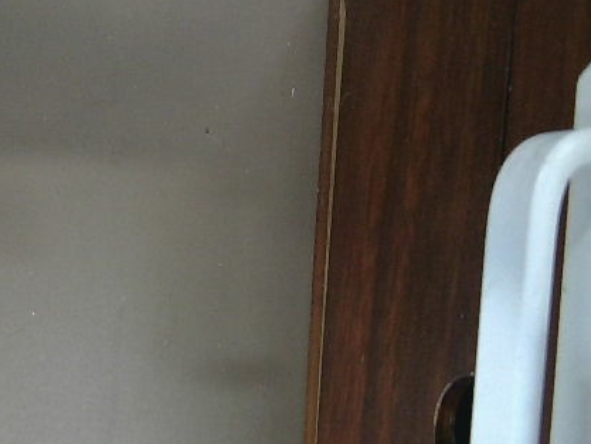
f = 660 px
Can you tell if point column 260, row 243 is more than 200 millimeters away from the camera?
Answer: Yep
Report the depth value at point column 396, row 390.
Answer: Maybe 23.1 centimeters.
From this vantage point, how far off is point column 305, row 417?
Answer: It's roughly 29.6 centimeters from the lens.
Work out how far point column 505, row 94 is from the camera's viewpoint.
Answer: Approximately 18.9 centimeters.
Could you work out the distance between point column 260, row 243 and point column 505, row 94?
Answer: 13.0 centimeters or so.
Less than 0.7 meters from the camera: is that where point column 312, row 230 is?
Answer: Yep
